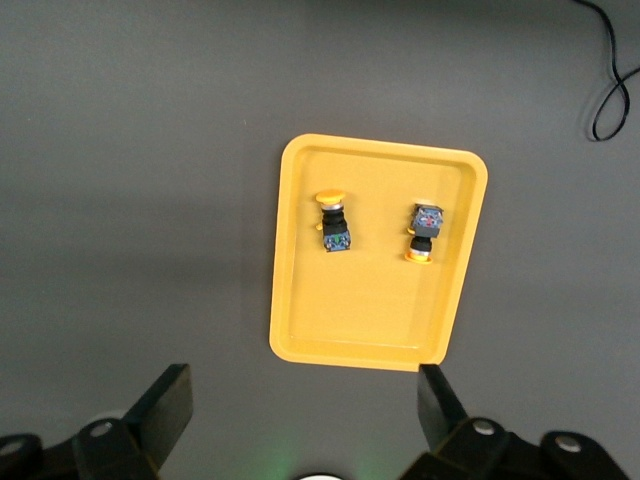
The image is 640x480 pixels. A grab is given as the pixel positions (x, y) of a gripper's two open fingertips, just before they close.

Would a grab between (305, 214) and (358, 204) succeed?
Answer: Yes

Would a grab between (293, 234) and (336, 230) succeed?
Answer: No

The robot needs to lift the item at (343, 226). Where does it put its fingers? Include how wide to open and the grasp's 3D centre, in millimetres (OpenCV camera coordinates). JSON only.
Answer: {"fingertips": [[309, 222], [352, 215]], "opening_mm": 60, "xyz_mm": [11, -31, 533]}

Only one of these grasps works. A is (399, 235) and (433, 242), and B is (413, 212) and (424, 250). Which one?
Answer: A

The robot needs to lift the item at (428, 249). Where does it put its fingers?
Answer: [[397, 230], [442, 232]]

